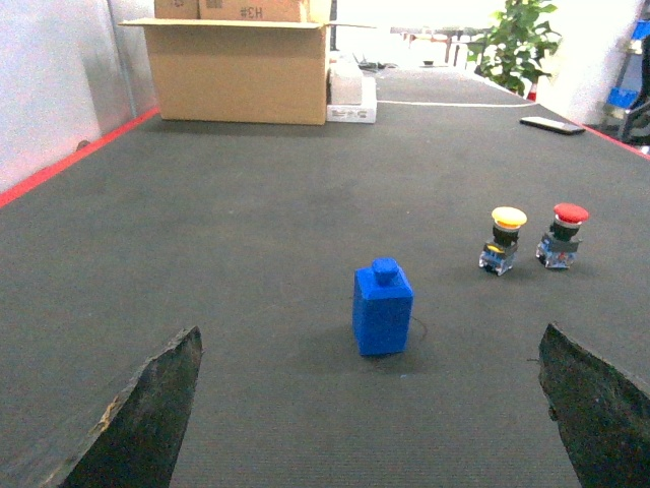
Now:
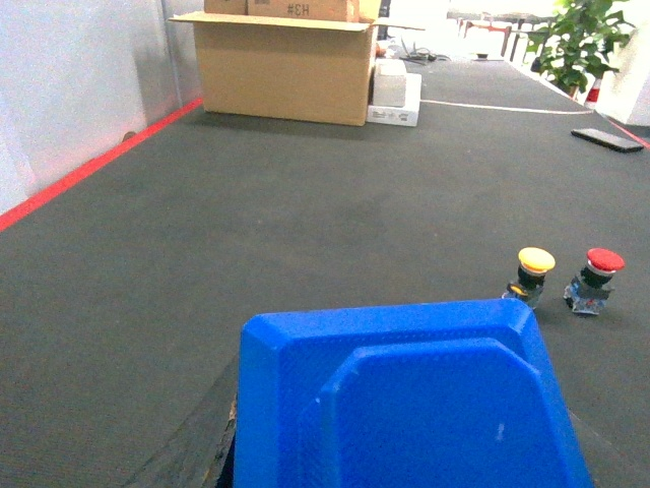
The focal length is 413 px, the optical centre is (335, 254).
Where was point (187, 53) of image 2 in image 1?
[139, 61]
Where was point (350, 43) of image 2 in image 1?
[306, 42]
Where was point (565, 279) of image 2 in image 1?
[535, 239]
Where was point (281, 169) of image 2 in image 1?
[247, 165]
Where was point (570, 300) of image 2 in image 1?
[542, 257]
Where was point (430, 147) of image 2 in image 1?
[391, 140]
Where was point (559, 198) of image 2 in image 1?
[518, 175]
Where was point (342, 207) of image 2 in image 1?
[313, 195]
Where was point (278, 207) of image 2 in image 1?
[248, 199]
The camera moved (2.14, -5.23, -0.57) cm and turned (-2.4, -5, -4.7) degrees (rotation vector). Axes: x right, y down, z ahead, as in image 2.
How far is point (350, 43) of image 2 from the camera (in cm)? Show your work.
Same point in image 1: (306, 42)
Lens distortion: small
With the camera's turn undone = (306, 42) rotated by (2.4, 5, 4.7) degrees = (360, 20)
Parallax in y = 20 - 43 = -23 px
Pixels from centre = 20 - 254 = -234 px
Depth = (focal length * move down - pixels from centre * move ahead) / parallax = (413 * (-5.23) - (-234) * (-0.57)) / (-23) = (-2159.99 - 133.38) / (-23) = -2293.37 / (-23) = 99.7 cm
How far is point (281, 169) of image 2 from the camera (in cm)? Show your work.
Same point in image 1: (247, 165)
Lens distortion: small
With the camera's turn undone = (247, 165) rotated by (2.4, 5, 4.7) degrees = (292, 143)
Parallax in y = 143 - 169 = -26 px
Pixels from centre = 143 - 254 = -111 px
Depth = (focal length * move down - pixels from centre * move ahead) / parallax = (413 * (-5.23) - (-111) * (-0.57)) / (-26) = (-2159.99 - 63.27) / (-26) = -2223.26 / (-26) = 85.5 cm
